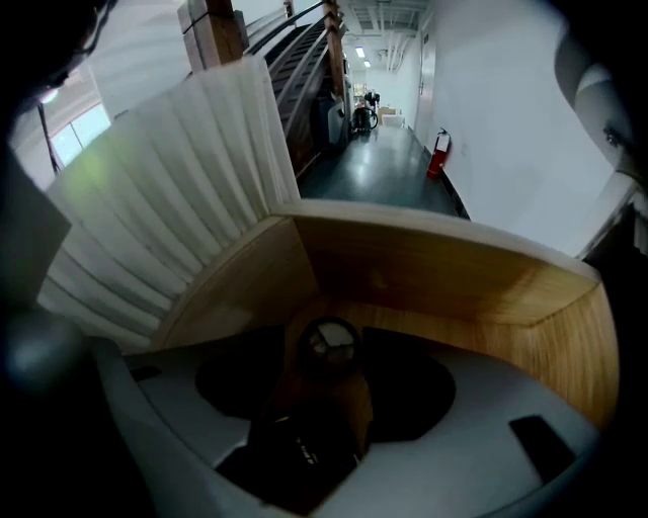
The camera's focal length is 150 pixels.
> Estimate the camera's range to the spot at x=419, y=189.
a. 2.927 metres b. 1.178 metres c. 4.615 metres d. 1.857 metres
b
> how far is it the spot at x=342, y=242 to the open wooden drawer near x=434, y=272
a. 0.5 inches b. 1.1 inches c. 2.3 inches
c
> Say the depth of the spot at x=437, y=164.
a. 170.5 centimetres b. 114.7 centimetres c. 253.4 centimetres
b
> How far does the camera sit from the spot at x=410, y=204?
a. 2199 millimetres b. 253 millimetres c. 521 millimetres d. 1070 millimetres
d
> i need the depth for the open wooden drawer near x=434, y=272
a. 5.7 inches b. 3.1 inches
b
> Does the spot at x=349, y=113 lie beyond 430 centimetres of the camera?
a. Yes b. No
b
